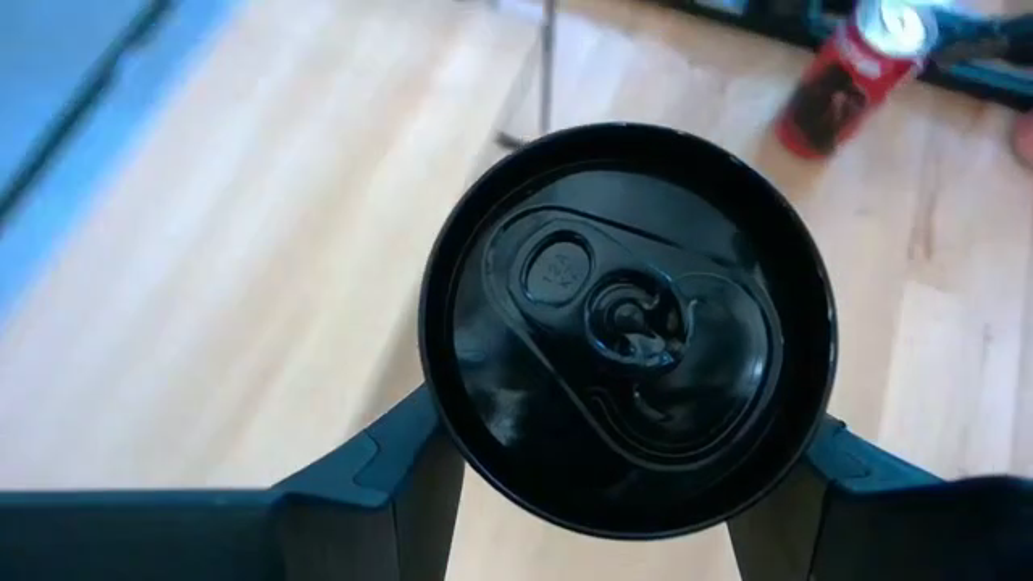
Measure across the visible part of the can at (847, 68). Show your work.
Real span ~ 5.9 cm
Endpoints: (823, 46), (882, 101)
Span in the image = sqrt((882 - 823)**2 + (101 - 46)**2) = 81 px
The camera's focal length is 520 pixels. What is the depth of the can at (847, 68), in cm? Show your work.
Distance = focal length * real span / span in the image = 520 * 5.9 / 81 = 37.9 cm
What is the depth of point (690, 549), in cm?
36.1
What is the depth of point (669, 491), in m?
0.072
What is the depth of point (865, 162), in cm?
46.3
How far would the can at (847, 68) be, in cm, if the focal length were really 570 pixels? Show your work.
Distance = focal length * real span / span in the image = 570 * 5.9 / 81 = 41.5 cm
